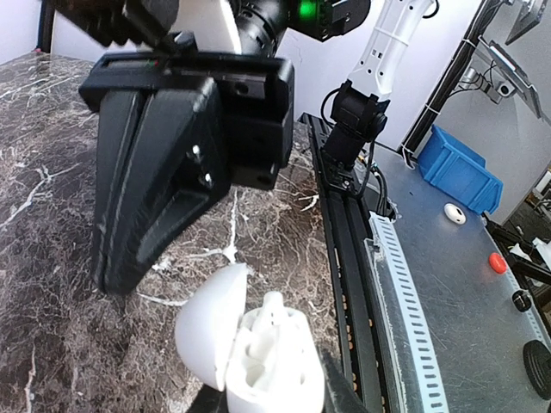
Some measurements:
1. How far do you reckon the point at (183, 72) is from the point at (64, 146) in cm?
The distance separating the point at (183, 72) and the point at (64, 146) is roughly 29.8 cm.
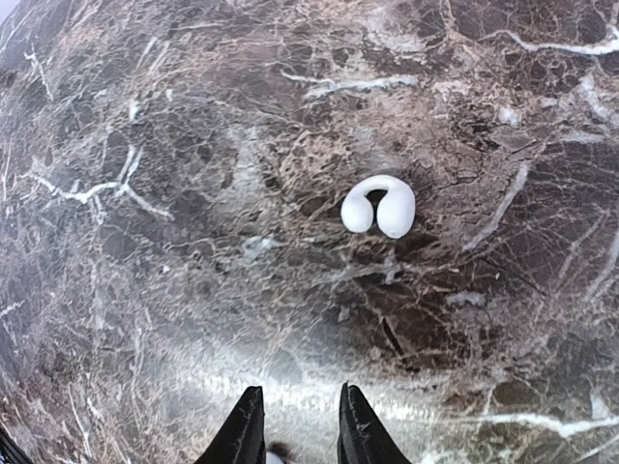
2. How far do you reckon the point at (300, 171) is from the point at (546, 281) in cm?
The distance separating the point at (300, 171) and the point at (546, 281) is roughly 10.8 cm.
